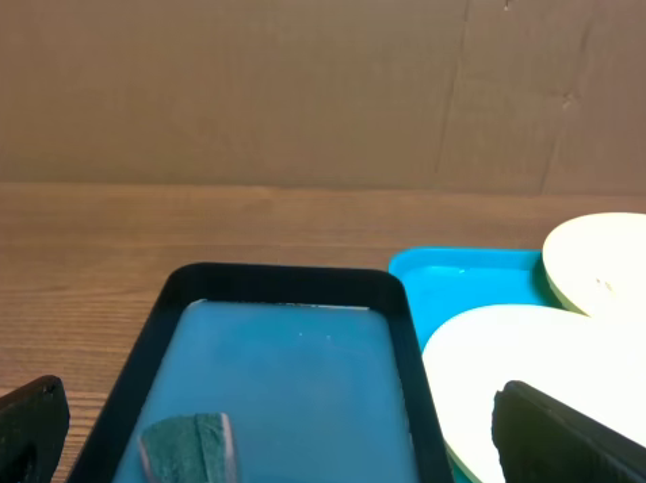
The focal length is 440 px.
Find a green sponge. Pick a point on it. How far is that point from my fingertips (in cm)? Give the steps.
Where the fingertips would meet: pixel (277, 400), depth ≈ 9.5 cm
Green sponge: pixel (186, 444), depth ≈ 23.6 cm
Ahead = object depth - fingertip depth = 23.6 - 9.5 = 14.1 cm
Right of the fingertips ≈ -5.1 cm
Down from the fingertips ≈ 7.4 cm
Total distance = sqrt(ahead^2 + right^2 + down^2) = sqrt(14.1^2 + (-5.1)^2 + 7.4^2) = 16.7 cm
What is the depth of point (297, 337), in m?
0.342
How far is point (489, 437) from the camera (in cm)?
26.3
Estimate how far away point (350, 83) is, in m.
0.549
